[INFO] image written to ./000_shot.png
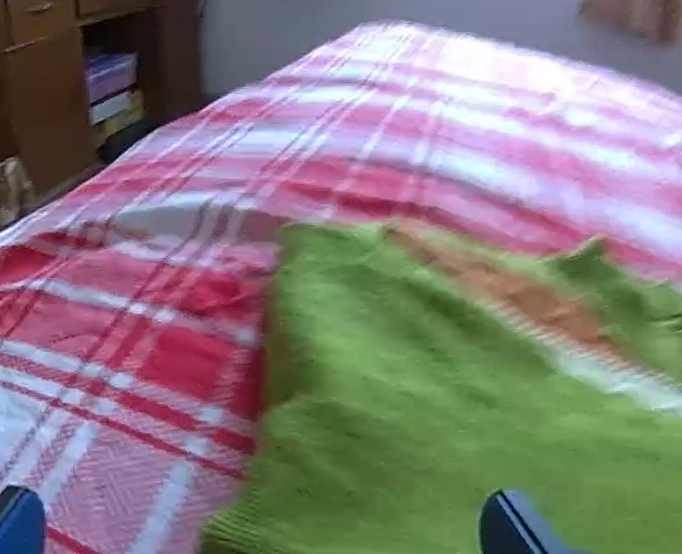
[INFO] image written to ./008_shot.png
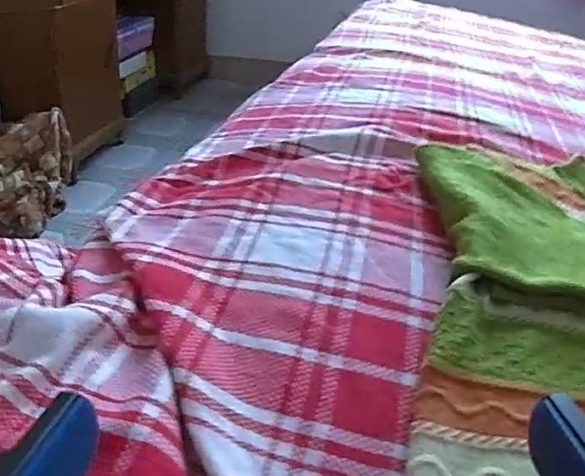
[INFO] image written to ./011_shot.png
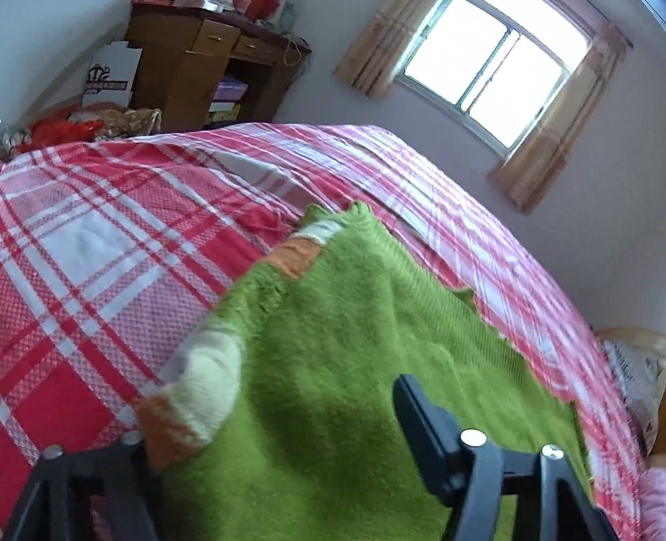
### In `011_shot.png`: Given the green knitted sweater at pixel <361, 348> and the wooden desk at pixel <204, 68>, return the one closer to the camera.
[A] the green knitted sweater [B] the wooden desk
[A] the green knitted sweater

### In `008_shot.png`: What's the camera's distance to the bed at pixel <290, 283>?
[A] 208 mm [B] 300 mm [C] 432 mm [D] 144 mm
[B] 300 mm

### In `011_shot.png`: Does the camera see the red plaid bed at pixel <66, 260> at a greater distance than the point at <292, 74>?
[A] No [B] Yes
[A] No

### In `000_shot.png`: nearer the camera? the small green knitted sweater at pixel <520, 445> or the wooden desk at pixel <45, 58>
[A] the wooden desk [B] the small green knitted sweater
[B] the small green knitted sweater

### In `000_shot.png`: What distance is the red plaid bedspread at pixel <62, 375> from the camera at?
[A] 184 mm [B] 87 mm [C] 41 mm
[A] 184 mm

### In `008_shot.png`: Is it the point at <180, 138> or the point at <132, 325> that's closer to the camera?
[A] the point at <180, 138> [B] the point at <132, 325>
[B] the point at <132, 325>

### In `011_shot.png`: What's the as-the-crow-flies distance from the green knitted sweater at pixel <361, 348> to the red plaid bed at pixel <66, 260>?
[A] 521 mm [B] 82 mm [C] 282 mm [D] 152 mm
[D] 152 mm

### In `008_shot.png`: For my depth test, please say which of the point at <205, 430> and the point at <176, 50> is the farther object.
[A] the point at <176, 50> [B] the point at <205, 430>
[A] the point at <176, 50>

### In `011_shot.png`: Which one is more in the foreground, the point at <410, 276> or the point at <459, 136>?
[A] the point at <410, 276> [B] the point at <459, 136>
[A] the point at <410, 276>

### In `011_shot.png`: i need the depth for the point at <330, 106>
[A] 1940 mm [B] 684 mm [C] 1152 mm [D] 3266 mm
[A] 1940 mm

